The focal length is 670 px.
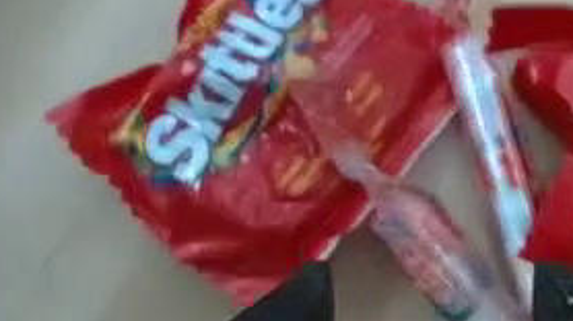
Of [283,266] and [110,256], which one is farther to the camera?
[110,256]

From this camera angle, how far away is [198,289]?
15.8 cm

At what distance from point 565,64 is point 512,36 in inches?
0.62

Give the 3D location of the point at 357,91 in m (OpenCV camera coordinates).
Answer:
(0.016, -0.015, 0.148)

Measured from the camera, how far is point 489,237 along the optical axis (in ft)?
0.483

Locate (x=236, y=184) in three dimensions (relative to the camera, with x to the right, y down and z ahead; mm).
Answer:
(-10, 5, 145)

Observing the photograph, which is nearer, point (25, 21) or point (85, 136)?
point (85, 136)

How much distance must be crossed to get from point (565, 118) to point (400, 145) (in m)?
0.036

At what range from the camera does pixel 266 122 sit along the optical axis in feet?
0.484

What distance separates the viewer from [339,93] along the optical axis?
5.83 inches

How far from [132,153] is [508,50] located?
8.7cm

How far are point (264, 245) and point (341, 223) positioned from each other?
0.017 metres

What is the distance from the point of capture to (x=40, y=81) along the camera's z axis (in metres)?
0.178

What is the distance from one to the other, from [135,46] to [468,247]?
0.097 metres

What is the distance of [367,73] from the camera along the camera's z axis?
0.488 ft

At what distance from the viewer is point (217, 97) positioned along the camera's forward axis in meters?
0.151

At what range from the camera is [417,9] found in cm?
15.1

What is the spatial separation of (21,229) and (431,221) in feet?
0.323

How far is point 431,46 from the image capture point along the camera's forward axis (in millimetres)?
148

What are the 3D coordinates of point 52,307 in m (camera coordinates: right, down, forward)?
(-0.054, 0.035, 0.163)
